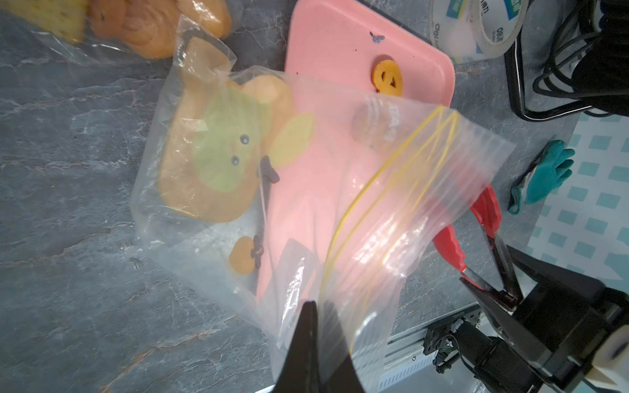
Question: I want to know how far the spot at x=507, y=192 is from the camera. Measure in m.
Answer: 0.458 m

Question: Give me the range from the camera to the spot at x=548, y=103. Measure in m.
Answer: 0.434 m

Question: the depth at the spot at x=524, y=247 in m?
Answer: 0.599 m

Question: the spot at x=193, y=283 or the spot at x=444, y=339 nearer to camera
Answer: The spot at x=193, y=283

